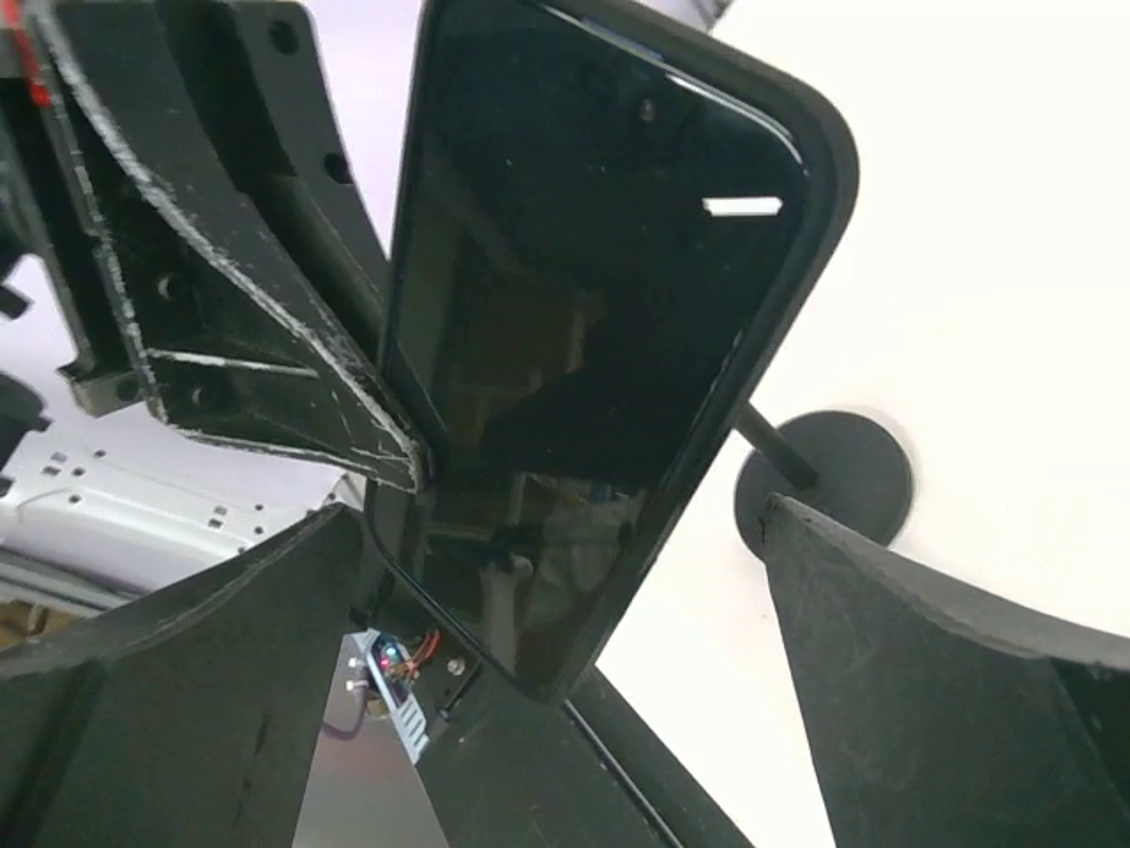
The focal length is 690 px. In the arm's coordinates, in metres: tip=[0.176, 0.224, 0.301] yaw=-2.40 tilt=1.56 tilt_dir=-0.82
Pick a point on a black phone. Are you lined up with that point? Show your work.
Black phone: at (629, 195)
Going straight down, the gripper lands at: (560, 514)
Gap right in the image ≈ 0.052 m
Gap up in the image ≈ 0.012 m
Image right, in the arm's axes = (cos(yaw), sin(yaw)) = (cos(-2.40), sin(-2.40)) = (-0.737, -0.675)
Image up, in the arm's axes = (-sin(yaw), cos(yaw)) = (0.675, -0.737)
Move = gap right · image right + gap up · image up = 0.052 · (-0.737, -0.675) + 0.012 · (0.675, -0.737) = (-0.030, -0.044) m
New position = tip + move = (0.176, 0.224) + (-0.030, -0.044) = (0.146, 0.180) m
Length of the move = √((-0.030)² + (-0.044)²) = 0.053 m
Lined up (within 0.02 m)? 0.053 ≥ 0.02, so no
